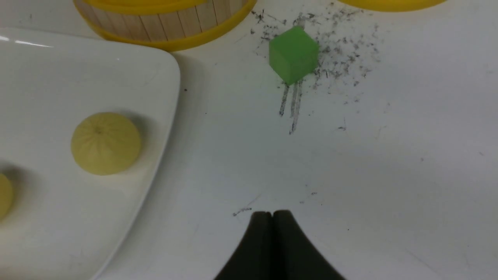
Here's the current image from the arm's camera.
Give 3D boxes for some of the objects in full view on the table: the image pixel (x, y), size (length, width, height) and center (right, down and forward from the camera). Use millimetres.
green cube: [293, 55], [37, 37, 34], [42, -77, 341] mm

